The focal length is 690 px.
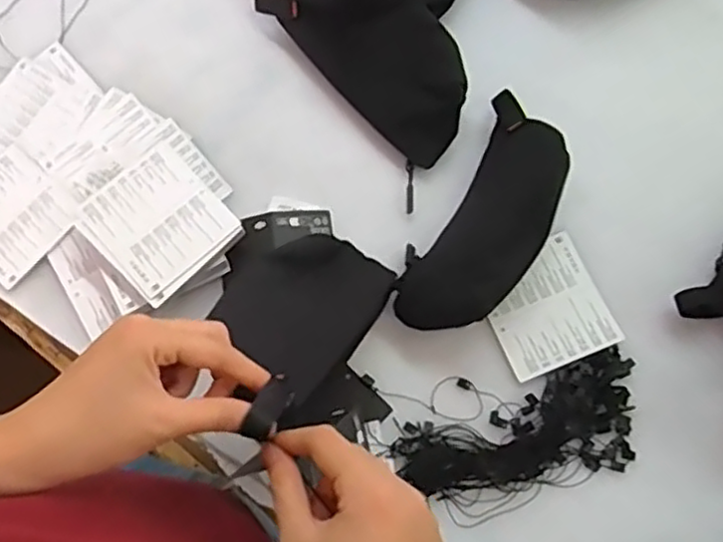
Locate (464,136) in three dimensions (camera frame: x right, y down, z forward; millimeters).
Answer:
(86, -112, 576)

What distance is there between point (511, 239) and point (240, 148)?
246 mm

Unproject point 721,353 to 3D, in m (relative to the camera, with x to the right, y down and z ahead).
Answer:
(0.279, 0.064, 0.533)

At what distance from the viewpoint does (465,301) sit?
0.51m

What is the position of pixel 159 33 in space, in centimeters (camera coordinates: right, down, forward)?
(-18.3, -21.5, 62.3)

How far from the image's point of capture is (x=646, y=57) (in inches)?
24.94

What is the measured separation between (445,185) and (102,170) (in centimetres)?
29.1

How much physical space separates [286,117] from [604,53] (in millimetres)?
304

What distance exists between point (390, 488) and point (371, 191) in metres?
0.31

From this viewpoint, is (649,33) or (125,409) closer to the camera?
(125,409)

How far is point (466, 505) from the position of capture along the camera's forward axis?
19.70 inches

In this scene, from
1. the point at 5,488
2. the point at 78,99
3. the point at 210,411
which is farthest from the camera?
the point at 78,99

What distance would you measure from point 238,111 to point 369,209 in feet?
0.48

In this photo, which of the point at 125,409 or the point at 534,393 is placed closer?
the point at 125,409

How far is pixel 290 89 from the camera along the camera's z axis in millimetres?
604

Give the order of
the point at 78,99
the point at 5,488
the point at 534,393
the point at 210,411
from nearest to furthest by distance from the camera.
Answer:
the point at 5,488
the point at 210,411
the point at 534,393
the point at 78,99

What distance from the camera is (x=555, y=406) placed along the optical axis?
518 millimetres

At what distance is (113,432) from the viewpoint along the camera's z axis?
0.33m

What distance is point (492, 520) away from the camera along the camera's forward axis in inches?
19.57

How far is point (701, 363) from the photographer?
53.1 cm

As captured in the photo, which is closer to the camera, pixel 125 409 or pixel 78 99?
pixel 125 409

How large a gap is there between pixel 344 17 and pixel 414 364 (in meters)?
0.30

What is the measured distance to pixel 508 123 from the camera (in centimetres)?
56.7
